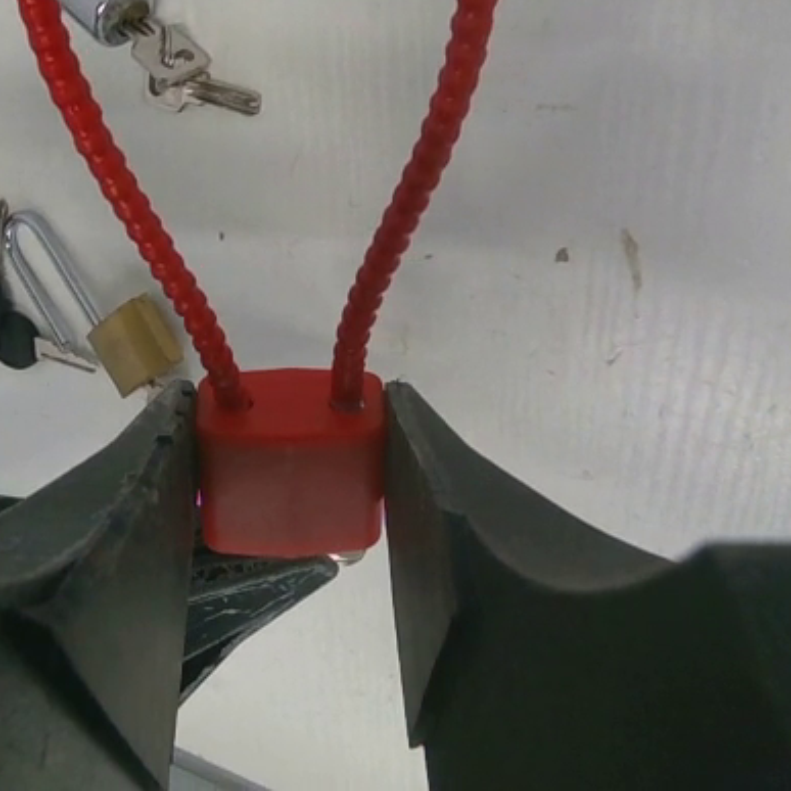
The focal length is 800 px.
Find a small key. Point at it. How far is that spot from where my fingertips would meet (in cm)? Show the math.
Where the fingertips would meet: at (293, 400), depth ≈ 14.9 cm
Small key: at (164, 50), depth ≈ 22.4 cm
Forward = object depth - fingertip depth = 22.4 - 14.9 = 7.5 cm
Right of the fingertips ≈ -3.7 cm
Down from the fingertips ≈ -9.0 cm
Total distance = √(forward² + right² + down²) = √(7.5² + (-3.7)² + (-9.0)²) = 12.3 cm
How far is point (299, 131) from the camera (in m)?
0.22
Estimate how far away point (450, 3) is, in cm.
19.4
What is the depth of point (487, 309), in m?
0.21
